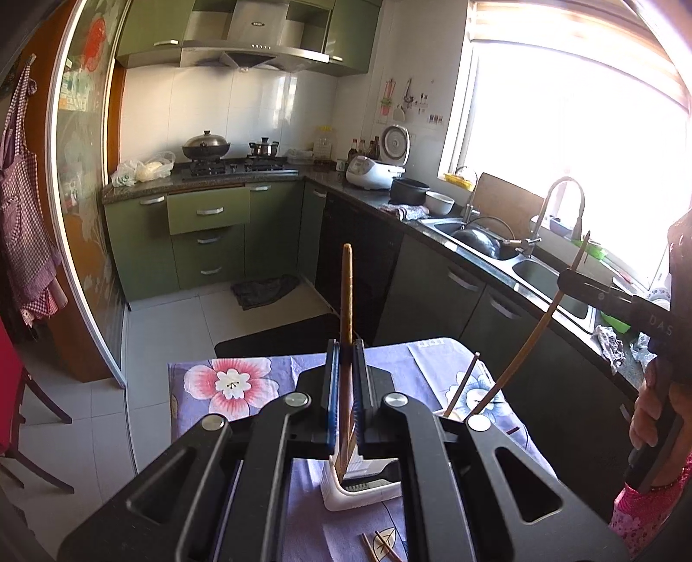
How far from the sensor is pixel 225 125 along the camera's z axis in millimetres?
1568

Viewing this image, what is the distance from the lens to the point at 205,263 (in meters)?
1.528

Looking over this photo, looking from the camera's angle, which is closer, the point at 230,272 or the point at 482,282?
the point at 482,282

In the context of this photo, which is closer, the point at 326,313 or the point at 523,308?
the point at 523,308

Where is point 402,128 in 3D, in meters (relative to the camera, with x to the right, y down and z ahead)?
(0.340, -0.904, 1.343)

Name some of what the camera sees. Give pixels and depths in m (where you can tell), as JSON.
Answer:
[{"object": "table", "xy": [242, 411]}, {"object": "white utensil holder", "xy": [359, 493], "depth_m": 0.165}]

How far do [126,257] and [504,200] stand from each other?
2.101 meters

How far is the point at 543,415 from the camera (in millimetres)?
611

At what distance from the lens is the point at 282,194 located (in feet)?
5.143

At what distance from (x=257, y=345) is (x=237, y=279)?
0.565m

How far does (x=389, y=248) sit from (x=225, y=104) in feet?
5.277

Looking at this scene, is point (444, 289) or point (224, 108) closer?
point (444, 289)

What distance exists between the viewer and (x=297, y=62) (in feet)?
4.331

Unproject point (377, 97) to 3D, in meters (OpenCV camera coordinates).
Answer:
(0.248, -1.379, 1.612)

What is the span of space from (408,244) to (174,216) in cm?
117.1

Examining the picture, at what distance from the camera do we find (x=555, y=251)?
3.165ft

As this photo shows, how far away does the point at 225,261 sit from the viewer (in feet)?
5.272

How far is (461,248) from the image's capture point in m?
0.894
